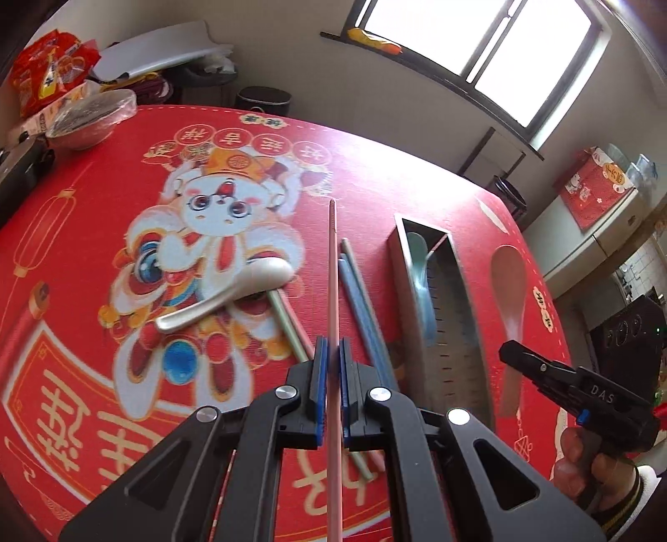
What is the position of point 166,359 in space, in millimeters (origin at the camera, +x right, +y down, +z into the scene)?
(-141, 70, 179)

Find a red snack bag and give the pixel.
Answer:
[46,79]

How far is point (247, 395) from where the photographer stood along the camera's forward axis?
0.19 metres

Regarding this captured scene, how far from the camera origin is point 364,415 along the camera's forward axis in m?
0.07

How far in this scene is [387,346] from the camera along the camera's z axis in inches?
10.12

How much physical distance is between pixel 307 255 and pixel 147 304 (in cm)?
18.0

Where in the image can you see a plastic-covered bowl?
(92, 121)

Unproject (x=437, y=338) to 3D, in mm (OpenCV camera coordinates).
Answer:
(126, 72, 282)

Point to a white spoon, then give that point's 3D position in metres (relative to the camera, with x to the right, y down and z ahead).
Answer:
(234, 292), at (-0.089, 0.013, 0.224)

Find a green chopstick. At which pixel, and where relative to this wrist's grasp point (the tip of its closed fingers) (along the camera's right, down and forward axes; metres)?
(288, 325), offset (-0.039, 0.009, 0.099)

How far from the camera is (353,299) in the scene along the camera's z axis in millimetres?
268

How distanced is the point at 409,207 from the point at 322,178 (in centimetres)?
15.6

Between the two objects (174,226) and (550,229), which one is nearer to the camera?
(174,226)

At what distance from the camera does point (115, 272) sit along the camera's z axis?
0.20 metres

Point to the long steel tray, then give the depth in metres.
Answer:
[411, 317], 0.256 metres

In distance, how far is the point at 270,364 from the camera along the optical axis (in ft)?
0.69

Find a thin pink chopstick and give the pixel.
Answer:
(332, 267)

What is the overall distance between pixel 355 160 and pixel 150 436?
1.652 ft

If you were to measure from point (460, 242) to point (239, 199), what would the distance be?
36.5 cm

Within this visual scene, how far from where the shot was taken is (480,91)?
1.01m

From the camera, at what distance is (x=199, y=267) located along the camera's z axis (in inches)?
9.29

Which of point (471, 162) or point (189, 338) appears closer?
point (189, 338)

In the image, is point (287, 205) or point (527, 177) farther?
point (527, 177)
